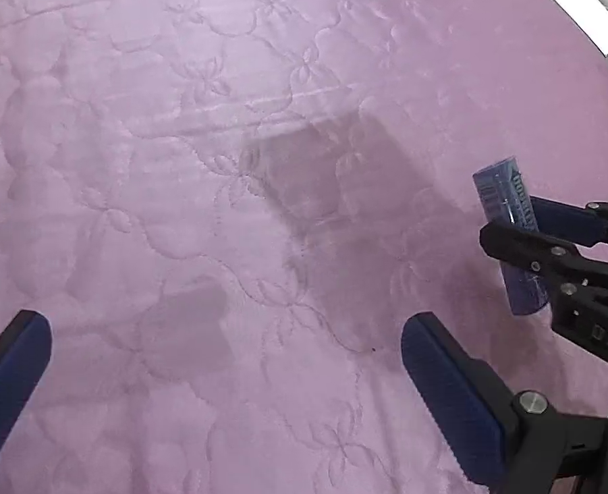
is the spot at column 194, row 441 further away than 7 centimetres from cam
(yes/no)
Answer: Yes.
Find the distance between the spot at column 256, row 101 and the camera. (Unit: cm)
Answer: About 23.9 centimetres.
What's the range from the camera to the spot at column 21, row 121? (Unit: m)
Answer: About 0.193 metres.
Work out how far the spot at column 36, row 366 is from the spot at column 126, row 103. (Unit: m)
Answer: About 0.175 metres.
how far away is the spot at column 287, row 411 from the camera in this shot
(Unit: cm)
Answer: About 17.9 centimetres.
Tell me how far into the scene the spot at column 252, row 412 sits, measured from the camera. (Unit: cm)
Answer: About 17.4 centimetres.
